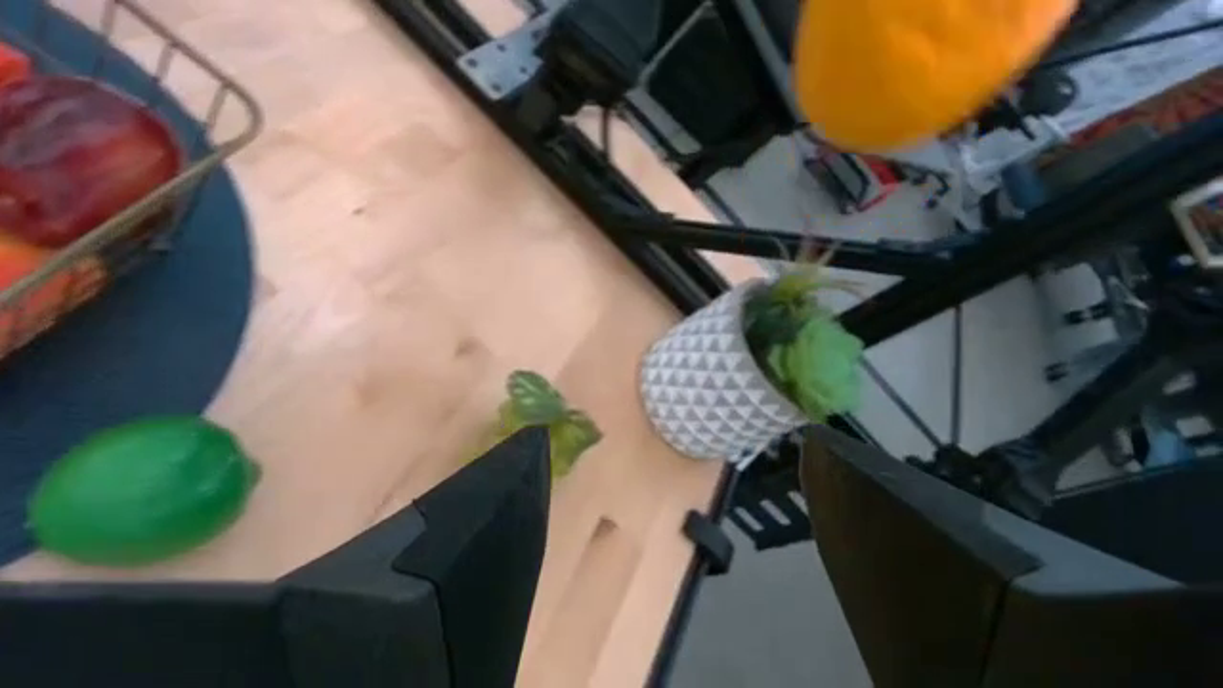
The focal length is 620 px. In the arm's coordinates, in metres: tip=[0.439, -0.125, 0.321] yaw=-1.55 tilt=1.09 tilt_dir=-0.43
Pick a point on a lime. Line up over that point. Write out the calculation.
Lime: pixel (142, 486)
Going straight down, the gripper lands at: (245, 649)
Offset right in the picture ≈ -0.070 m
Offset up in the picture ≈ 0.054 m
Picture right, in the arm's axes = (cos(yaw), sin(yaw)) = (cos(-1.55), sin(-1.55)) = (0.021, -1.000)
Picture up, in the arm's axes = (-sin(yaw), cos(yaw)) = (1.000, 0.021)
Move = offset right × picture right + offset up × picture up = -0.070 × (0.021, -1.000) + 0.054 × (1.000, 0.021) = (0.053, 0.071) m
New position = tip + move = (0.439, -0.125) + (0.053, 0.071) = (0.492, -0.054) m
Distance to move = √(0.053² + 0.071²) = 0.089 m
Lined up before the move (within 0.02 m)? 0.089 ≥ 0.02, so no
